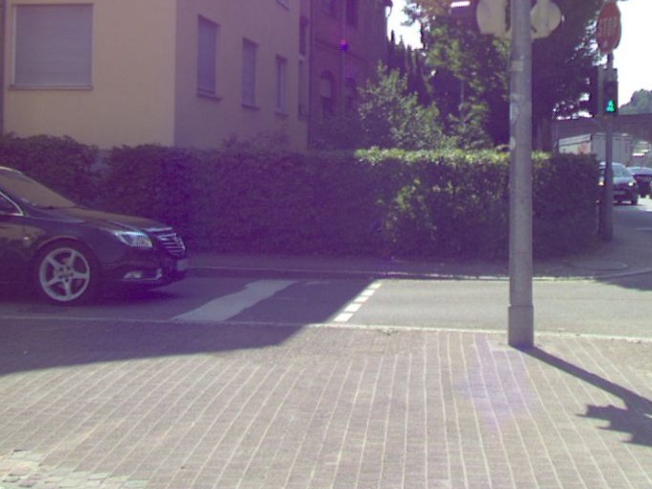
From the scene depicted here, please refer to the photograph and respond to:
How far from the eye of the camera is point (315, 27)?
93.5ft

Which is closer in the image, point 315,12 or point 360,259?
point 360,259

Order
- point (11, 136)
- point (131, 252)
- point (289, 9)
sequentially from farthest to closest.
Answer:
point (289, 9) > point (11, 136) > point (131, 252)

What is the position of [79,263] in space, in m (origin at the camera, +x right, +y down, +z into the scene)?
(-2.51, 0.17, 9.90)

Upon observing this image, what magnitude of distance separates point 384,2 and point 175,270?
27.5 metres

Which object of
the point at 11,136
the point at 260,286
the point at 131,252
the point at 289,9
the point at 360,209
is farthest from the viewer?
the point at 289,9

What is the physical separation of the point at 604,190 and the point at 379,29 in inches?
842

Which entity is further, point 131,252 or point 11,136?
point 11,136

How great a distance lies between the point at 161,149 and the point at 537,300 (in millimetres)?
6888

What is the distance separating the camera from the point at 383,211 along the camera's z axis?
14.3 meters

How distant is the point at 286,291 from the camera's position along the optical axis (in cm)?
1179

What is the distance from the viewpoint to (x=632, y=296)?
36.4 feet

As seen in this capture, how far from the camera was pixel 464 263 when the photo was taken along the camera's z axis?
564 inches

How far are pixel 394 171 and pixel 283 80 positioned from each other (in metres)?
11.6

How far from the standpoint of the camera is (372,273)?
13.1 m

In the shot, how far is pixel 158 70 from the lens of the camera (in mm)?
16200

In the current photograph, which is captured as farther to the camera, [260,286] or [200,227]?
[200,227]

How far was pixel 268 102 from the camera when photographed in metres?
23.2

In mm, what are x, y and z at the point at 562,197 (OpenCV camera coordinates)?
(3581, -701, 14391)

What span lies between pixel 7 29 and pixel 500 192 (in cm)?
899

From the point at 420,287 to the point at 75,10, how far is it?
831 centimetres

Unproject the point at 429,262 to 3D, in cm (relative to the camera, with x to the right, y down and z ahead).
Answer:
(155, 25, 1434)

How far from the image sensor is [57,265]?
1019 cm
